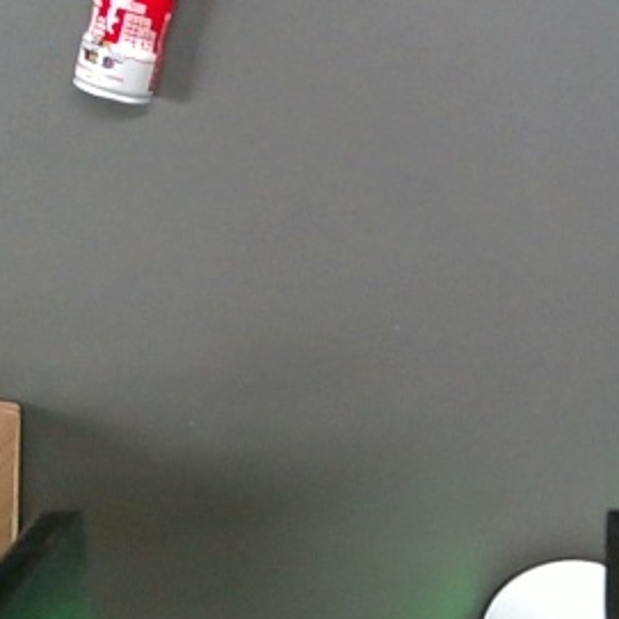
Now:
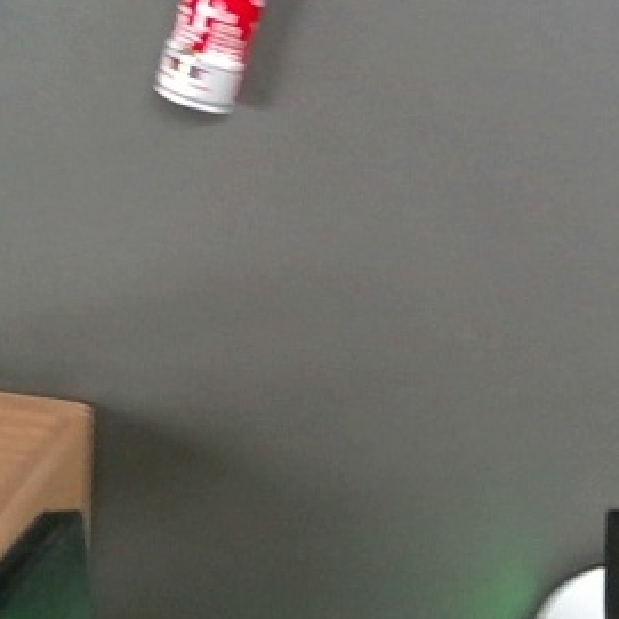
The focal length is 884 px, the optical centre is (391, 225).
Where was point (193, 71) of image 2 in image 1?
[106, 62]
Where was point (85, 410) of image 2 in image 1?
[14, 408]
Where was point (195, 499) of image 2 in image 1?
[128, 499]
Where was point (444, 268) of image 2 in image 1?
[368, 258]
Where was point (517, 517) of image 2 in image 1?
[454, 513]
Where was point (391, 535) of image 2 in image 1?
[328, 534]
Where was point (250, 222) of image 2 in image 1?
[173, 215]
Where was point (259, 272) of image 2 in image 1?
[184, 266]
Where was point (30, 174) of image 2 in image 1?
out of view
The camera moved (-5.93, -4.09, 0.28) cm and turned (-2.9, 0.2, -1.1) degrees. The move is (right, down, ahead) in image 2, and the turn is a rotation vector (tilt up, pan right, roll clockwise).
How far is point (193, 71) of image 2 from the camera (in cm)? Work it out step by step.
Match in image 1: (106, 62)
Lens distortion: small
Without the rotation = (106, 62) rotated by (2.9, -0.2, 1.1) degrees = (103, 9)
Parallax in x = 103 − 193 = -90 px
Pixels from centre = 103 − 391 = -288 px
Depth = (focal length × move right − pixels from centre × move ahead) / parallax = (884 × (-5.93) − (-288) × 0.28) / (-90) = (-5242.12 − (-80.64)) / (-90) = -5161.48 / (-90) = 57.3 cm
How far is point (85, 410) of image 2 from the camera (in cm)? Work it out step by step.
Match in image 1: (14, 408)
Lens distortion: small
Without the rotation = (14, 408) rotated by (2.9, -0.2, 1.1) degrees = (11, 355)
Parallax in x = 11 − 85 = -74 px
Pixels from centre = 11 − 391 = -380 px
Depth = (focal length × move right − pixels from centre × move ahead) / parallax = (884 × (-5.93) − (-380) × 0.28) / (-74) = (-5242.12 − (-106.4)) / (-74) = -5135.72 / (-74) = 69.4 cm
